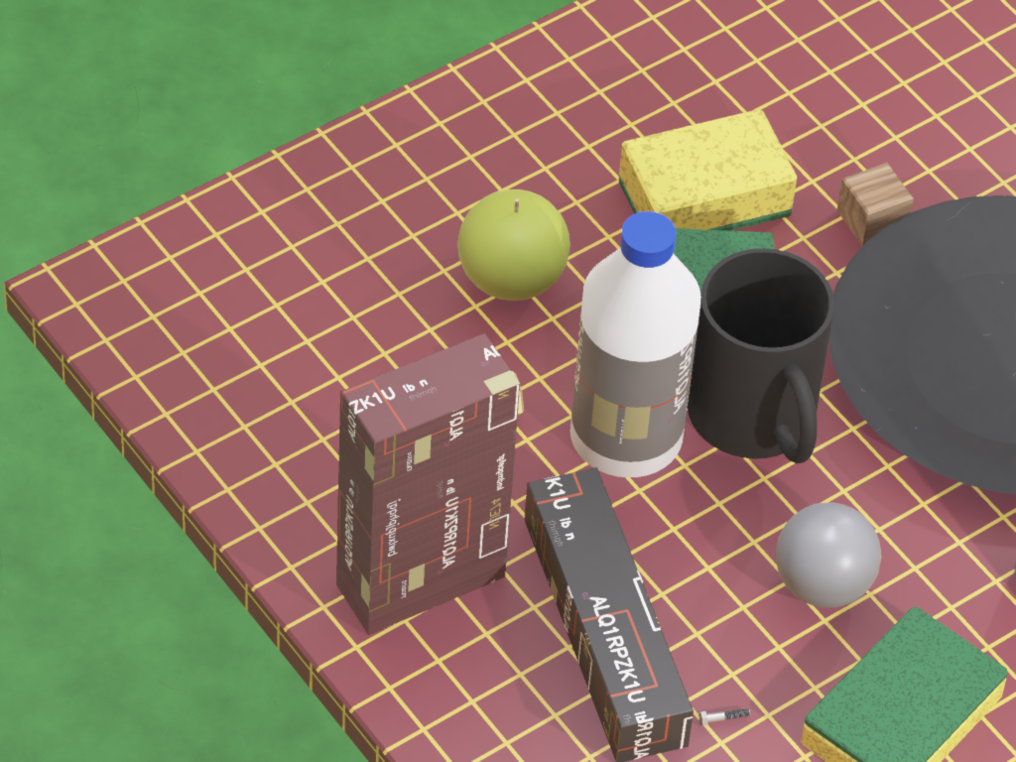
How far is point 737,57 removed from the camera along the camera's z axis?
2.60 meters

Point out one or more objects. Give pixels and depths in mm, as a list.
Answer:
- sponge (710,174): 2492 mm
- bolt (722,715): 2286 mm

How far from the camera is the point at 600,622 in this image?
2282 millimetres

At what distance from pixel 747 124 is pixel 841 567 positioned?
34.4 cm

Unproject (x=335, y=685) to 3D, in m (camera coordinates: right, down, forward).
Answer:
(-0.096, 0.170, 2.294)

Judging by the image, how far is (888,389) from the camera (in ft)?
7.97

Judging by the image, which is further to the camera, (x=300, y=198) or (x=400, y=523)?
(x=300, y=198)

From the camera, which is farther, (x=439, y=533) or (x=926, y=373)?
(x=926, y=373)

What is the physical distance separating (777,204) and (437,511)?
371 millimetres

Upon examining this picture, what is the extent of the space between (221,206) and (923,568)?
19.20 inches

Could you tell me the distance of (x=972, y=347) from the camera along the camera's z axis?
2460mm

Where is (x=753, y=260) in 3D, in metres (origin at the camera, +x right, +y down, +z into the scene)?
(0.142, -0.070, 2.377)

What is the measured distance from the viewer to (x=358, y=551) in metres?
2.27

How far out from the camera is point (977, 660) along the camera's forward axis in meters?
2.29

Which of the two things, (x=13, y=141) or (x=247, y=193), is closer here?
(x=247, y=193)

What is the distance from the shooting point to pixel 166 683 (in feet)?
10.14

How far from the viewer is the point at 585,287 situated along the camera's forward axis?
2.31 m
